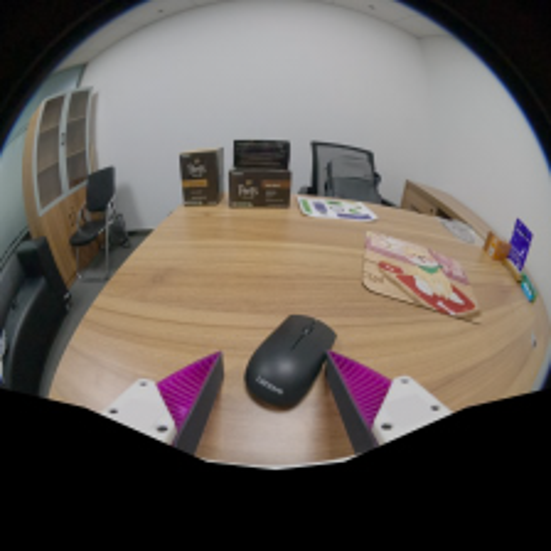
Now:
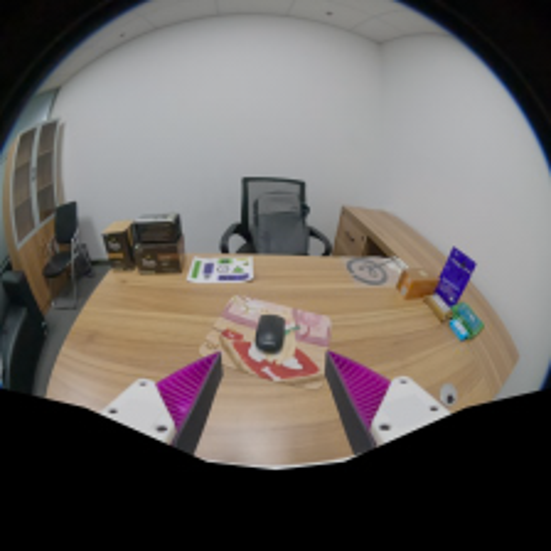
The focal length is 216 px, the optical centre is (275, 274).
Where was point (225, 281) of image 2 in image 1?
[346, 219]
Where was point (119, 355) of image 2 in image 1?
[225, 297]
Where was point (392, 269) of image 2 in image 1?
[472, 234]
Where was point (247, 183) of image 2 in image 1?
[316, 147]
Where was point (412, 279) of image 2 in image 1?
[497, 240]
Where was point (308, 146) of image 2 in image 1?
[368, 120]
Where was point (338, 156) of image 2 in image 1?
[395, 133]
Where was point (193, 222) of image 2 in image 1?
hidden
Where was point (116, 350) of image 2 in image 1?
[218, 290]
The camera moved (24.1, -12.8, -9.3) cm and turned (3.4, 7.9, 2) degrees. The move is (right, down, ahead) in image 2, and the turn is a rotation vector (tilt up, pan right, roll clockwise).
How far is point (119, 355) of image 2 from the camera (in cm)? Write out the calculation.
In image 1: (225, 297)
Lens distortion: too large to triangulate
Estimated depth ≈ 34.6 cm
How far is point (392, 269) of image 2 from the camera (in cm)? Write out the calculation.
In image 1: (472, 234)
Lens distortion: too large to triangulate
Estimated depth ≈ 75.7 cm
